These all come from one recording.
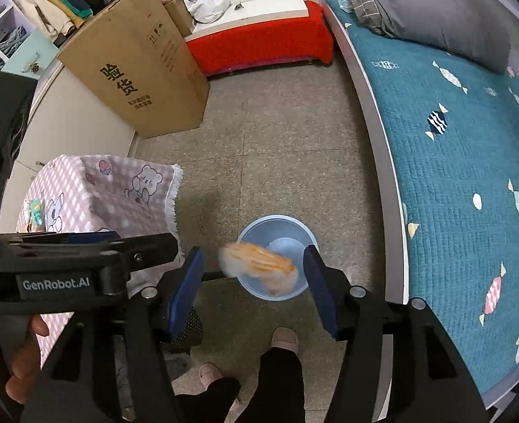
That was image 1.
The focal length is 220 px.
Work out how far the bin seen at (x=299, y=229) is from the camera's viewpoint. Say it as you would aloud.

sixty-four centimetres

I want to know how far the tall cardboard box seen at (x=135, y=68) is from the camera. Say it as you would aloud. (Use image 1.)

sixty-eight centimetres

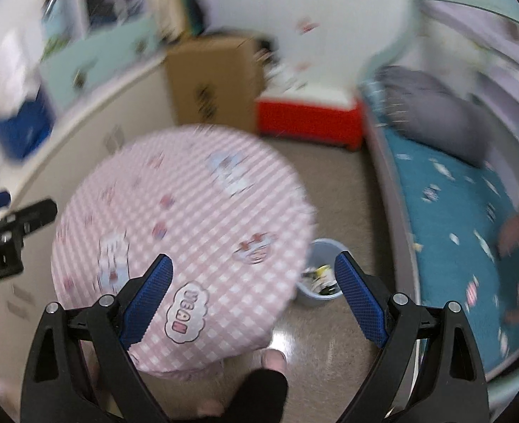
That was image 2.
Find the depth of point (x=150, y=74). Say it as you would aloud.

eighty-four centimetres

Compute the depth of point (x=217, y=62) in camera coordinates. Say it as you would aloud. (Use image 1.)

one hundred three centimetres

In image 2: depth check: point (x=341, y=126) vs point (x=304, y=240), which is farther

point (x=341, y=126)

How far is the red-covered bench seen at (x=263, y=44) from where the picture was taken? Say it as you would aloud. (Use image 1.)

ninety-one centimetres

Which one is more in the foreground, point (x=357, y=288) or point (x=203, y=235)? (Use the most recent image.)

point (x=357, y=288)

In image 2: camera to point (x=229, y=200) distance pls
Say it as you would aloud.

forty-one centimetres

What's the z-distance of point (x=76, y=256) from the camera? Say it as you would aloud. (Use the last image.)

thirty-two centimetres

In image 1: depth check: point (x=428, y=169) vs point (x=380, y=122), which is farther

point (x=380, y=122)

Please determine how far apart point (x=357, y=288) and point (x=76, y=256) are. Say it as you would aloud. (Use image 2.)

forty-eight centimetres

